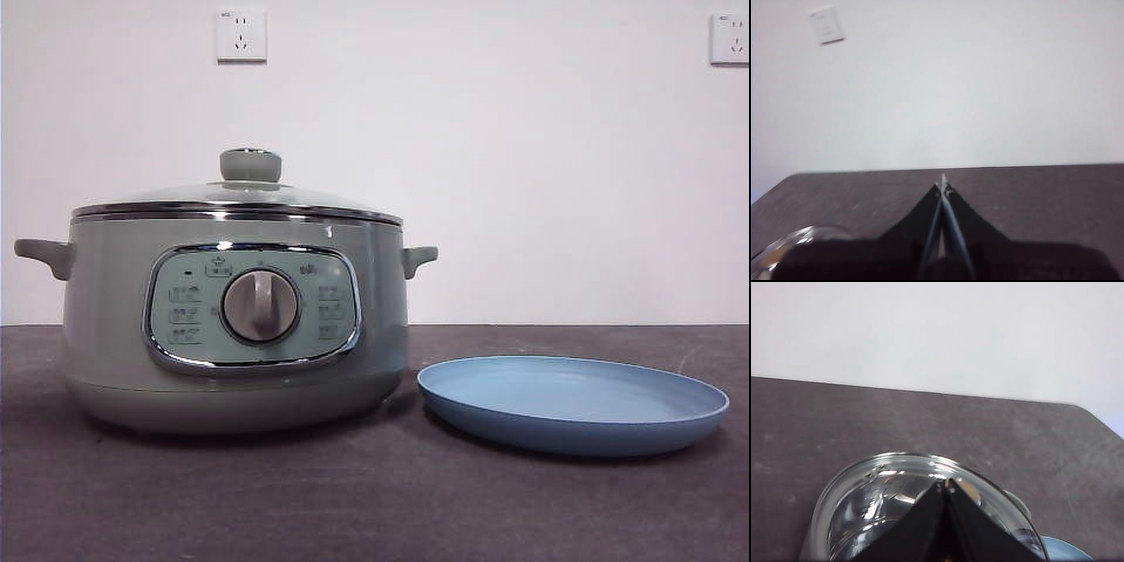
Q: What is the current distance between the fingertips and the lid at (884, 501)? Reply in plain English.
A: From the end effector fingertips to the lid at (884, 501) it is 28 centimeters.
